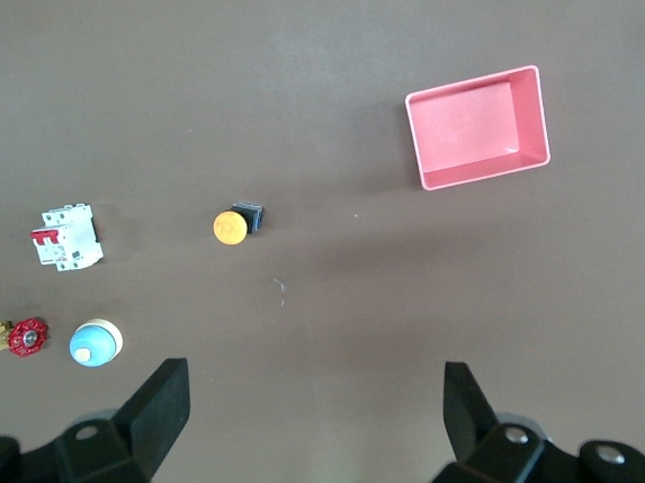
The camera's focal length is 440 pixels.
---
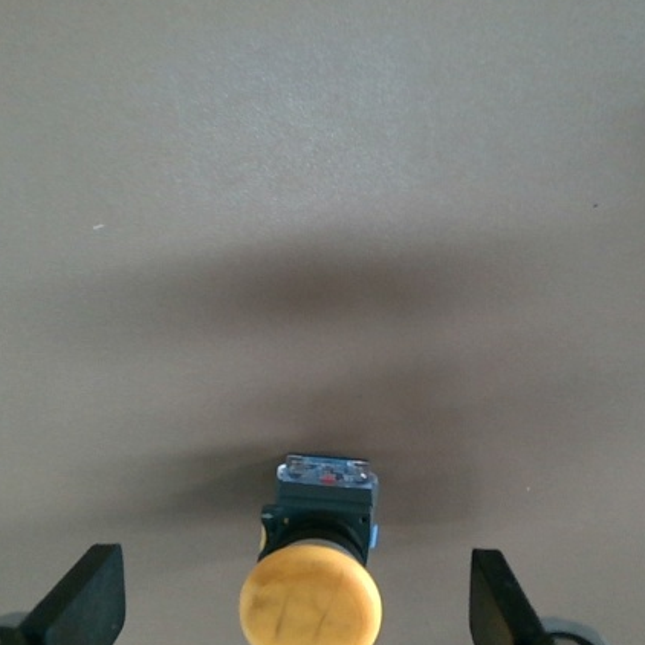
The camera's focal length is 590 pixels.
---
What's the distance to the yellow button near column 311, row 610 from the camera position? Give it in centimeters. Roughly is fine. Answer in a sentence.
By my estimate, the yellow button near column 311, row 610 is 16cm from the camera.
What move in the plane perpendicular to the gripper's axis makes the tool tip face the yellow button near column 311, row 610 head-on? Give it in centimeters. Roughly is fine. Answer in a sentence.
In the wrist camera view, aligning the jaws with the yellow button near column 311, row 610 takes a move of 0cm to the right and 1cm down.
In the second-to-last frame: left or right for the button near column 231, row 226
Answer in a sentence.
Measured against the claw, the button near column 231, row 226 lies left.
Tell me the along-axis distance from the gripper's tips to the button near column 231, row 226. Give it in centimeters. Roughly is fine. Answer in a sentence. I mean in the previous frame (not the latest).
The approach-axis offset between the TCP and the button near column 231, row 226 is 34cm.
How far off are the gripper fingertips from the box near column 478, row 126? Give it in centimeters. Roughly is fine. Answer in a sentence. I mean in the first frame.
Measured at the fingertips, my distance to the box near column 478, row 126 is 45cm.
